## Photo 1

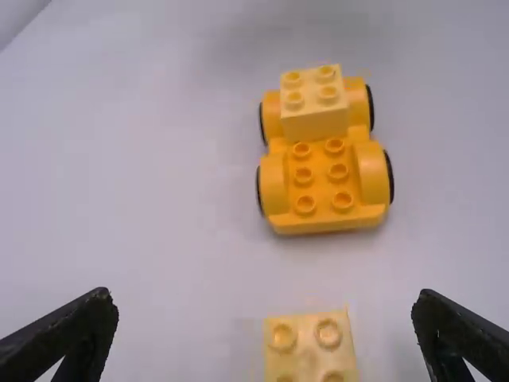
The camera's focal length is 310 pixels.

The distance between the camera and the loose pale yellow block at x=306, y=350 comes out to 0.106 meters.
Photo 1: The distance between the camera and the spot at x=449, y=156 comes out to 0.161 meters.
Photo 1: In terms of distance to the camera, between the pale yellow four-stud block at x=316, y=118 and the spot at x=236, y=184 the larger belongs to the spot at x=236, y=184.
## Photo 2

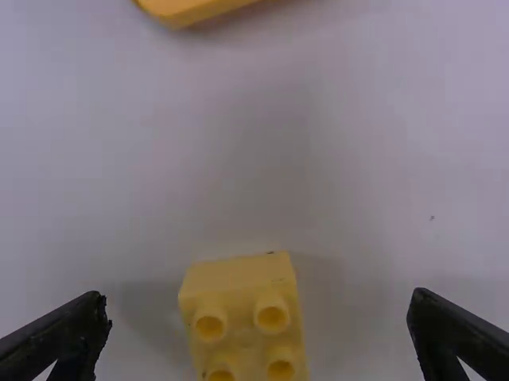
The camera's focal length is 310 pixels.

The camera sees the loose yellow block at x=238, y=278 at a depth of 0.085 meters.
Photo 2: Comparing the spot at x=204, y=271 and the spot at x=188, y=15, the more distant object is the spot at x=204, y=271.
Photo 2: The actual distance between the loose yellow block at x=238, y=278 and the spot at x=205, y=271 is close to 0.012 meters.
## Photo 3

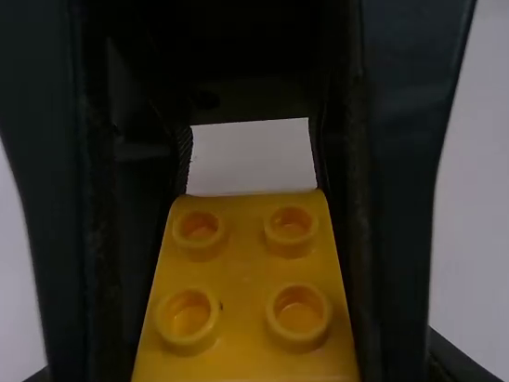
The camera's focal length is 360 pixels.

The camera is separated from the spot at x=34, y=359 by 0.109 meters.
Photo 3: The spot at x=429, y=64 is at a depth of 0.042 meters.
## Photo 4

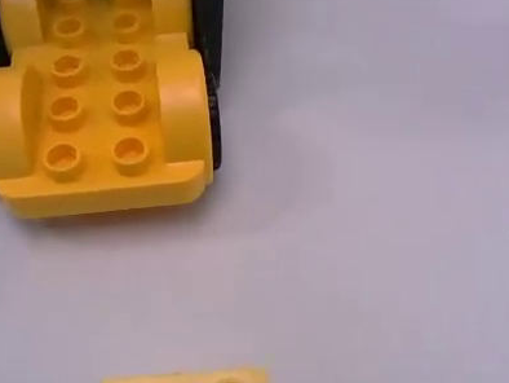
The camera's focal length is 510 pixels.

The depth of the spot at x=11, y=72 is 0.124 meters.
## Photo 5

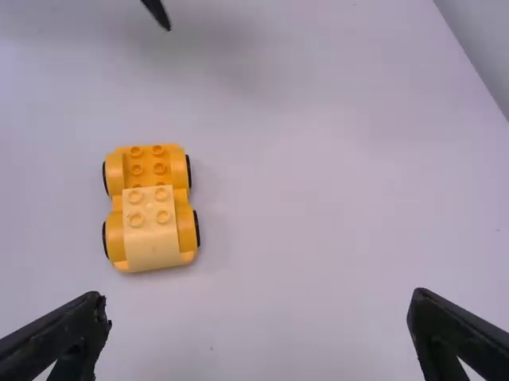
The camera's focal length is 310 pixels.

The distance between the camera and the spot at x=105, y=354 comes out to 0.188 meters.
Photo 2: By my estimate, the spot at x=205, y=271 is 0.092 meters from the camera.
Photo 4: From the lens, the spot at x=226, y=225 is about 0.139 meters away.
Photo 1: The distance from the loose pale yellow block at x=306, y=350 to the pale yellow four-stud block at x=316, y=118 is 0.099 meters.
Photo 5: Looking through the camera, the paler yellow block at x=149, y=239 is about 0.189 meters away.
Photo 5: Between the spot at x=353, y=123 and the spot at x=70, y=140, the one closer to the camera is the spot at x=70, y=140.
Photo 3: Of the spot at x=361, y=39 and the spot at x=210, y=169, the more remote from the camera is the spot at x=210, y=169.
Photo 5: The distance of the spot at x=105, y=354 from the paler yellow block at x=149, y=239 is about 0.075 meters.
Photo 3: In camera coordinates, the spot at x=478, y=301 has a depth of 0.113 meters.
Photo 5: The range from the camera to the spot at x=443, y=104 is 0.357 meters.
